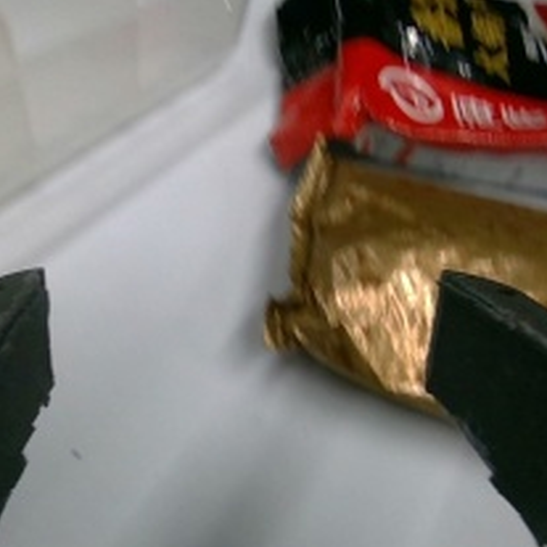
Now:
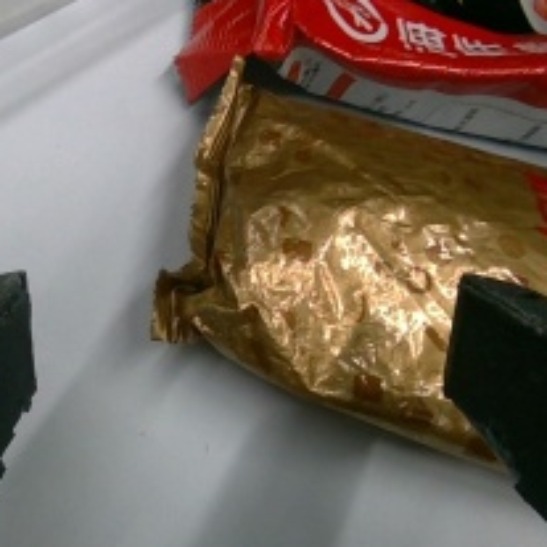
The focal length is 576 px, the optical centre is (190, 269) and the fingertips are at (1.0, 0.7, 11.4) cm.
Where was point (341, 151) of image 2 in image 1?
[404, 206]
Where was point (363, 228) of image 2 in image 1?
[421, 263]
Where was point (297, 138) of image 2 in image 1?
[368, 197]
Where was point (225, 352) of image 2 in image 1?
[318, 356]
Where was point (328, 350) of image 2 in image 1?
[397, 354]
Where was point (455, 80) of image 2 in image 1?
[502, 149]
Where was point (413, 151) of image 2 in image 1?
[464, 206]
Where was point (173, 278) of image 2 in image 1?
[276, 301]
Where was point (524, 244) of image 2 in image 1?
out of view
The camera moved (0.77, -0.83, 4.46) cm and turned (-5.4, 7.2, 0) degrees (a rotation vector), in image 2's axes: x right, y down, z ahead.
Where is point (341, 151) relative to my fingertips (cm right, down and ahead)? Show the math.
Match in image 1: (404, 206)
Lens distortion: small, but the parallax is too slight for a reliable depth
Depth by eye ≈ 14.1 cm
Right of the camera = (x − centre x) × depth / focal length = (341 − 190) × 14.1 / 576 = 3.7 cm
Down from the camera = (y − centre y) × depth / focal length = (151 − 269) × 14.1 / 576 = -2.9 cm
From the fingertips = (right, down, depth) − fingertips = (3.7, -2.9, 14.1) − (1.0, 0.7, 11.4) = (2.7, -3.6, 2.7) cm
Is that point where the fingertips would close? no
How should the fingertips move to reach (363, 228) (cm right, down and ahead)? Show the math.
Match in image 1: (421, 263)
Lens distortion: small, but the parallax is too slight for a reliable depth
Depth by eye ≈ 12.6 cm
Right of the camera = (x − centre x) × depth / focal length = (363 − 190) × 12.6 / 576 = 3.8 cm
Down from the camera = (y − centre y) × depth / focal length = (228 − 269) × 12.6 / 576 = -0.9 cm
From the fingertips = (right, down, depth) − fingertips = (3.8, -0.9, 12.6) − (1.0, 0.7, 11.4) = (2.8, -1.6, 1.2) cm
Is that point where the fingertips would close? no
